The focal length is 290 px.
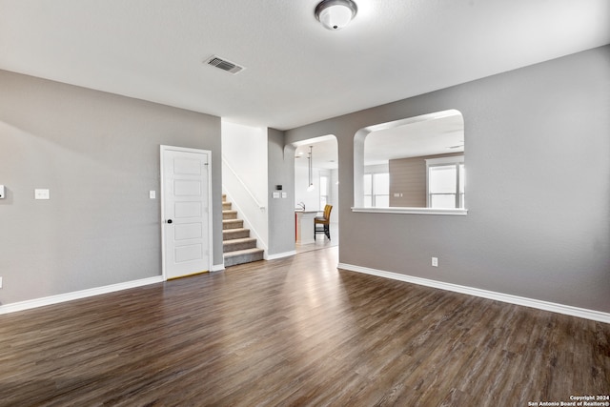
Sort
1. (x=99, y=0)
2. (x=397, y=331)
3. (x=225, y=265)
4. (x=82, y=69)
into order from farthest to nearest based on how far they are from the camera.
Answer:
(x=225, y=265), (x=82, y=69), (x=397, y=331), (x=99, y=0)

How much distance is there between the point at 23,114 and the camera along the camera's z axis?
3.38m

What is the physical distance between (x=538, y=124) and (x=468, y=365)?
273cm

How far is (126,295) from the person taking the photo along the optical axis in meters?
3.85

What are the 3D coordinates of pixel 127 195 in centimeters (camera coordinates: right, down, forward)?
(-258, -11, 416)

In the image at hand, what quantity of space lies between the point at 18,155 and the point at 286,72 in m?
3.29

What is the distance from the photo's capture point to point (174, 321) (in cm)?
299

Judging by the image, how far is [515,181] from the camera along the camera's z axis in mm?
3373

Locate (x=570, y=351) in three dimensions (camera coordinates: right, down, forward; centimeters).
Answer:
(215, 119, 232)

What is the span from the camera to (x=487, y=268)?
141 inches

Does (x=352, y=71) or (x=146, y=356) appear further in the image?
(x=352, y=71)

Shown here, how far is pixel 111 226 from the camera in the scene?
402 cm

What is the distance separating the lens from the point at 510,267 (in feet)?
11.2

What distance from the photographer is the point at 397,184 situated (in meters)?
10.8

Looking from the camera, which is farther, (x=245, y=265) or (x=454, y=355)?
(x=245, y=265)

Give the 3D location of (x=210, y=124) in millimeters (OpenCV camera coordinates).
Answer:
(-1682, -1403, 5086)

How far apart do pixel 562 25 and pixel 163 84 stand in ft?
14.0

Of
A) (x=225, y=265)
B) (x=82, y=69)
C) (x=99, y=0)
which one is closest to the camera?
(x=99, y=0)

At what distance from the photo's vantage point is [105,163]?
3.96m

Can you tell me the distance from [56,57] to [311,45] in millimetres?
2653

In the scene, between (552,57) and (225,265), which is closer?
(552,57)

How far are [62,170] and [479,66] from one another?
521 centimetres

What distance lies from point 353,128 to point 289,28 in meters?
2.63
